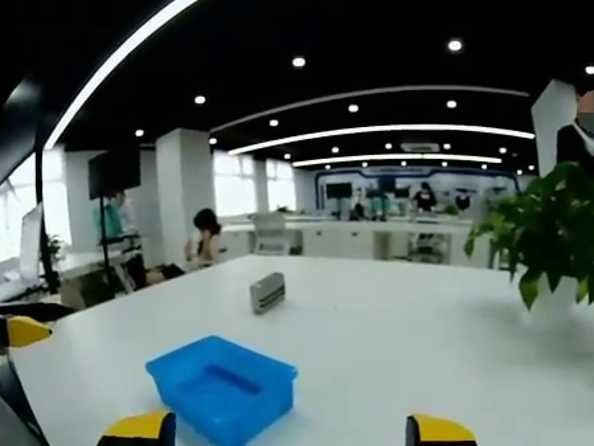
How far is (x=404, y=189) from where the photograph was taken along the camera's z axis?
214.87 inches

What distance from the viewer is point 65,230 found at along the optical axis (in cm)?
326.9

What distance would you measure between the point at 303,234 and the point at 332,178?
3412 mm

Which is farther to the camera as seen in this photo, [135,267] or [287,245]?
[287,245]

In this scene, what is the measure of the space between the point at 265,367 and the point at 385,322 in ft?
0.989

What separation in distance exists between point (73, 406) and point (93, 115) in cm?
429.6

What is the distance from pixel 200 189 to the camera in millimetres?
4383

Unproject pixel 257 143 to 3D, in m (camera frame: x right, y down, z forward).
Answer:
(-0.813, -1.707, 5.743)

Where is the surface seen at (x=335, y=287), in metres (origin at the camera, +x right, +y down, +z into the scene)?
(0.109, 0.181, 0.771)

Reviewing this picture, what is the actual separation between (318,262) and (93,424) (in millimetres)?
987

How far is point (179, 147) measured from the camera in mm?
4014

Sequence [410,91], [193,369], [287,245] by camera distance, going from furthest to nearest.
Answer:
[410,91] > [287,245] > [193,369]

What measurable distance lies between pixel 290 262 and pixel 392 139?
5108mm

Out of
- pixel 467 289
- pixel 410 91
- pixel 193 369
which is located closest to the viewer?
pixel 193 369

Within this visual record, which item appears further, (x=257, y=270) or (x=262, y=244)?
(x=262, y=244)

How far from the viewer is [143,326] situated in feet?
1.759

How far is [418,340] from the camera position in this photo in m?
0.424

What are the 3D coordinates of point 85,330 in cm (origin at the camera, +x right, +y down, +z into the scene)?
(-52.1, 23.1, 50.3)

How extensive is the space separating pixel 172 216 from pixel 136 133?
164.7 cm

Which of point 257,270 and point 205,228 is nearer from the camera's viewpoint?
point 257,270

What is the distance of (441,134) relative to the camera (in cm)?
480.5

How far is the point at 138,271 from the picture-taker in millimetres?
2261

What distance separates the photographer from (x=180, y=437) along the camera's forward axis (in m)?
0.217
